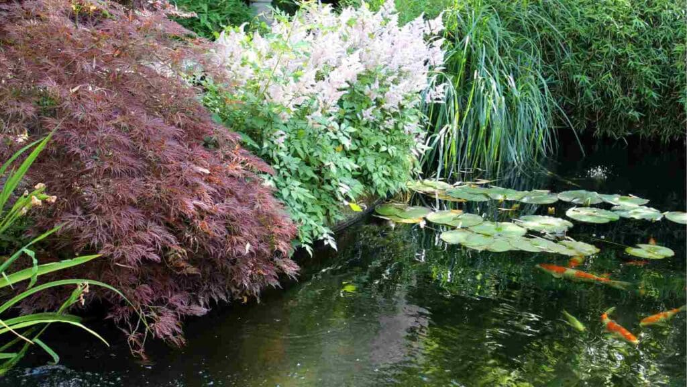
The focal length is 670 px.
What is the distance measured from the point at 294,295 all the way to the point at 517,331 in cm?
107

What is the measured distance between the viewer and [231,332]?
2857 millimetres

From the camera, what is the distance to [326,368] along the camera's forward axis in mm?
2580

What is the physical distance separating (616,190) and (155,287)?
13.8 ft

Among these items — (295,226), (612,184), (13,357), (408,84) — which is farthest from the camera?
(612,184)

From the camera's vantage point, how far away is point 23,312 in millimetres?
2479

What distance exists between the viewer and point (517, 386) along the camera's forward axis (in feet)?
8.23

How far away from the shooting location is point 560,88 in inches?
286

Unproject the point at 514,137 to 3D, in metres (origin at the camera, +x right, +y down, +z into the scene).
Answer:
(1.54, -0.51, 6.02)

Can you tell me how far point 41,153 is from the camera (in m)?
2.49

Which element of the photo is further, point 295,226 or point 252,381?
point 295,226

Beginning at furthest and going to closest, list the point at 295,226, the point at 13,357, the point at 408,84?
the point at 408,84 → the point at 295,226 → the point at 13,357

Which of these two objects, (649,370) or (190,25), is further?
(190,25)

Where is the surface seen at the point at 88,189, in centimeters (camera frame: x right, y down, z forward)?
(-92, -2, 240)

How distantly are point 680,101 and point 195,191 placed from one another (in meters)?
6.11

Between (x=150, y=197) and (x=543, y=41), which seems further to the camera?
(x=543, y=41)

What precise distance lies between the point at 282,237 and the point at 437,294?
87cm

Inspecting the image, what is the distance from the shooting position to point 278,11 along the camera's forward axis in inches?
165

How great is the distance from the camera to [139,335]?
2736 millimetres

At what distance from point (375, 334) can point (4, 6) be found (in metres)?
2.12

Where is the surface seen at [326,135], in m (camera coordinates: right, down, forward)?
(-0.10, -0.33, 3.83)

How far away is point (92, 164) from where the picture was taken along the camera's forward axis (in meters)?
2.41

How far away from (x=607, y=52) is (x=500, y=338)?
5.24 meters
